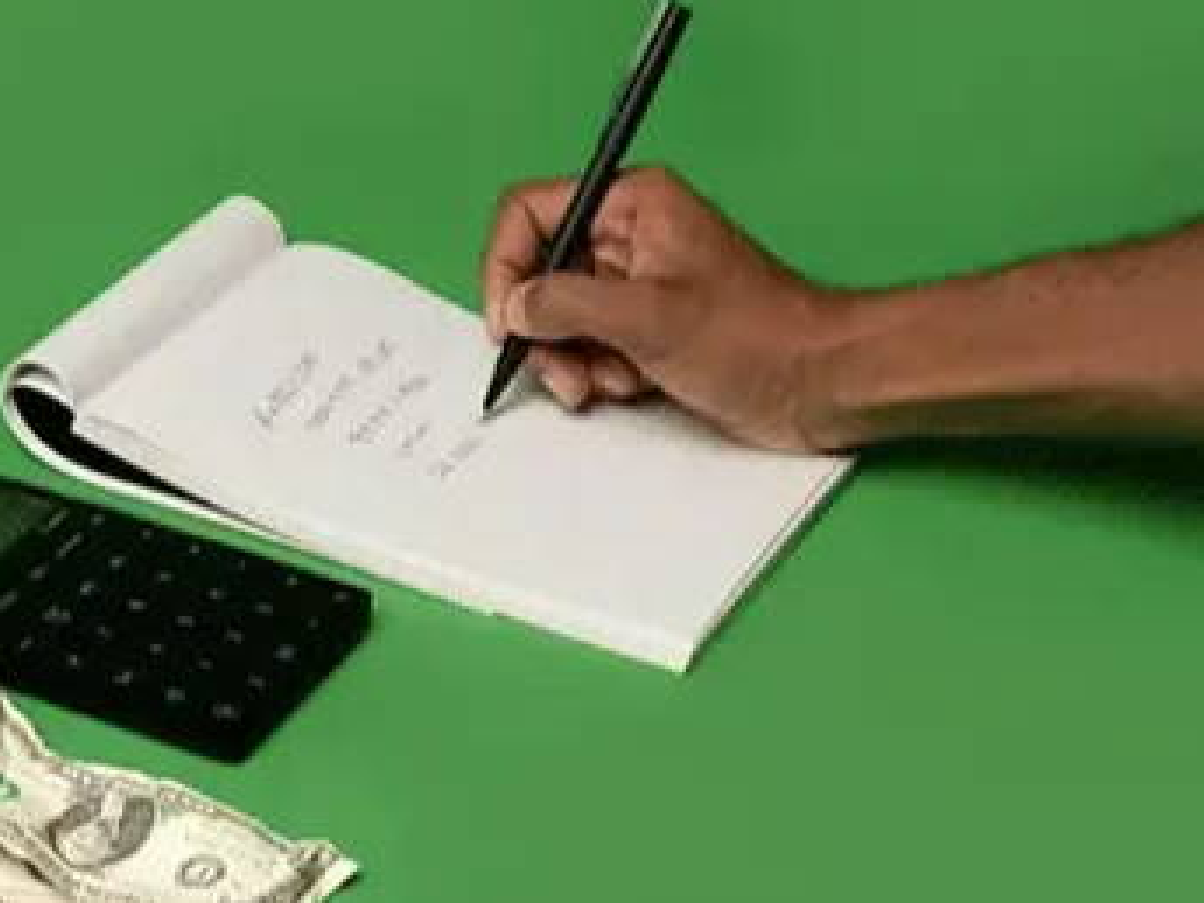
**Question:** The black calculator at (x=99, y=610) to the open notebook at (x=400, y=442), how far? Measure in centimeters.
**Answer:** 13.5 cm.

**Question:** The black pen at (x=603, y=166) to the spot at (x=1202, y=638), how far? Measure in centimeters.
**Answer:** 23.8 cm.

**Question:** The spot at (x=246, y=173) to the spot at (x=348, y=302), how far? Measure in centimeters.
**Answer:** 11.5 cm.

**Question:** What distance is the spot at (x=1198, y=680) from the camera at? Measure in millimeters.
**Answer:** 1190 mm.

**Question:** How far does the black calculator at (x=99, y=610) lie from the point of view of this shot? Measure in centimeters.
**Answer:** 118.4 cm.

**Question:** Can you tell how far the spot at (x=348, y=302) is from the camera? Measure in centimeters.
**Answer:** 135.8 cm.

